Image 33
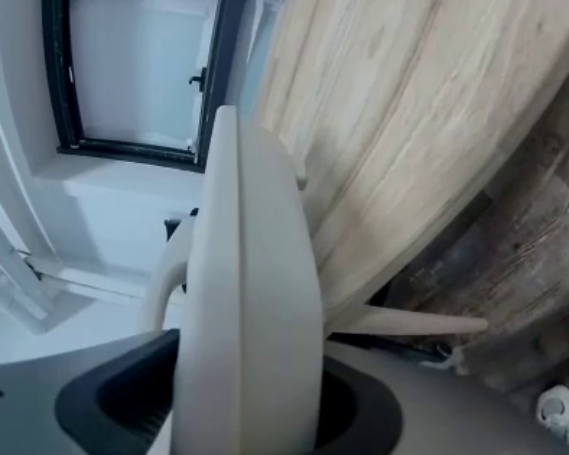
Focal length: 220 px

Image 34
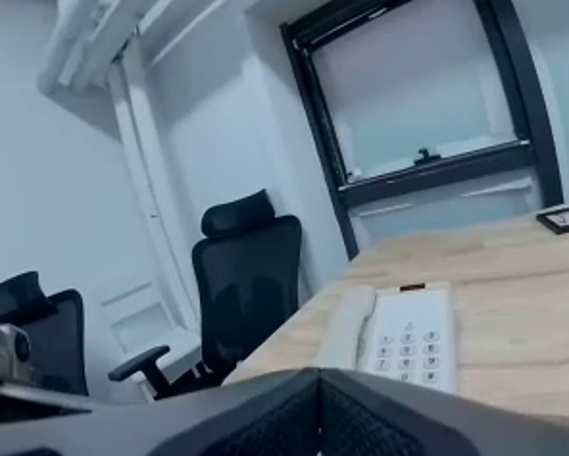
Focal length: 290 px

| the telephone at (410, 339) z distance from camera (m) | 0.311 |
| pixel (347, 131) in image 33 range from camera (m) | 0.165 |
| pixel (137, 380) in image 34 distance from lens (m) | 1.298 |
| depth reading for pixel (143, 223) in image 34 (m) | 1.732 |
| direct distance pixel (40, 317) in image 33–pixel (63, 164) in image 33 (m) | 1.291 |
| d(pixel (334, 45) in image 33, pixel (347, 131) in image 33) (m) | 0.106 |
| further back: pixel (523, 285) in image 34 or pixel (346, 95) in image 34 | pixel (346, 95) in image 34 |
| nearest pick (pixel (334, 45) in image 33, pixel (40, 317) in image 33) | pixel (334, 45) in image 33 |
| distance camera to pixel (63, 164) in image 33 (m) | 0.748 |
